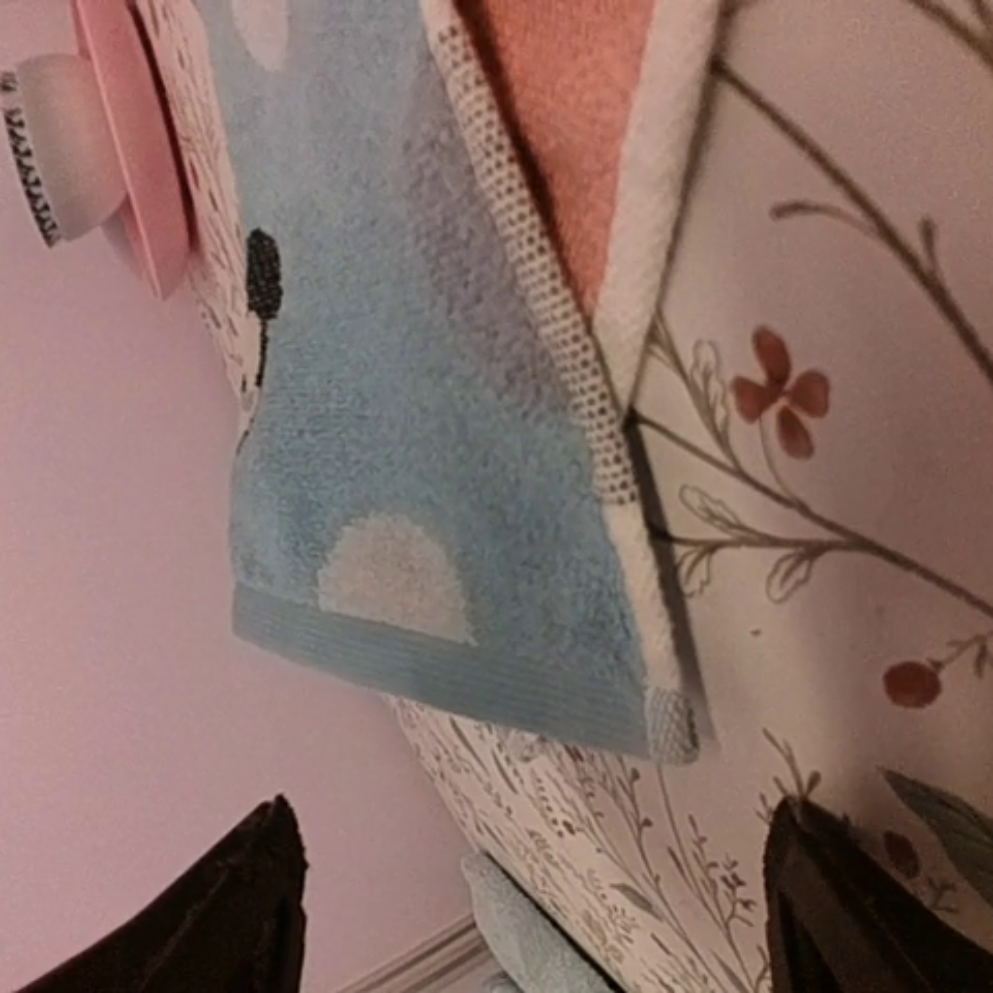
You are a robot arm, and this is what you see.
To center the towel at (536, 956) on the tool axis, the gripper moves 1 mm to the right and 280 mm down.
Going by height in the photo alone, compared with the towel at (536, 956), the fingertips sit higher.
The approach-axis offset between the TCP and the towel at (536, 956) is 121 mm.
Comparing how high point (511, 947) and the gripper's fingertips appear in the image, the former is lower.
